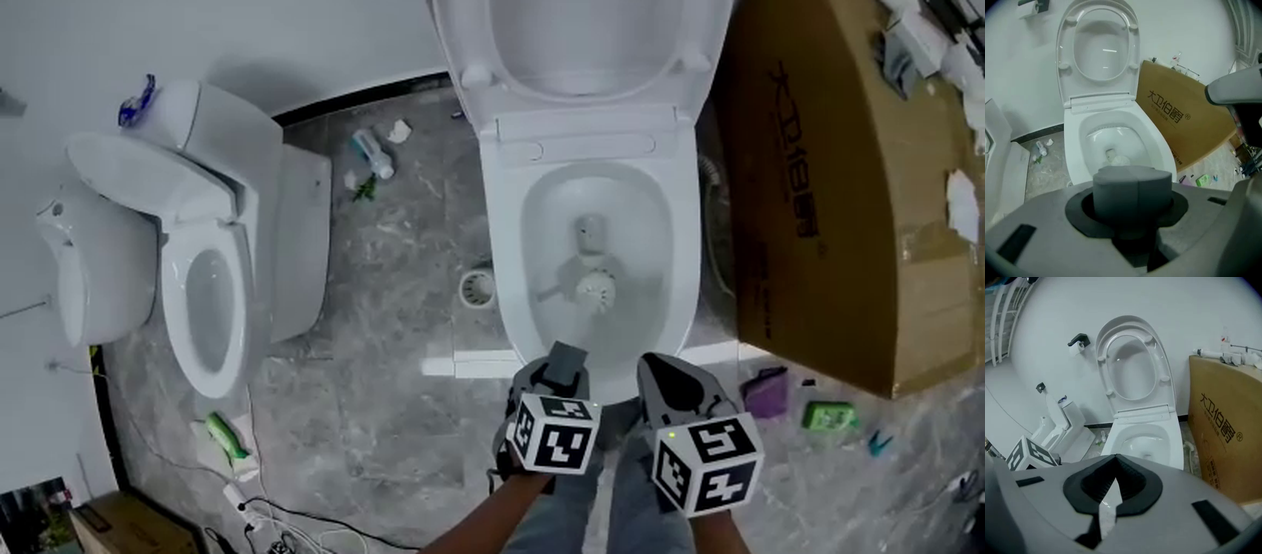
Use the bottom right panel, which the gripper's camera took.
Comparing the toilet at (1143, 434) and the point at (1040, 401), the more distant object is the point at (1040, 401).
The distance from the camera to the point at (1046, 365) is 75.4 cm.
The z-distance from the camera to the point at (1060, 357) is 66.6 cm.
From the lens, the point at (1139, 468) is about 7.1 cm away.
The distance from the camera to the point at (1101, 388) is 83.4 cm.
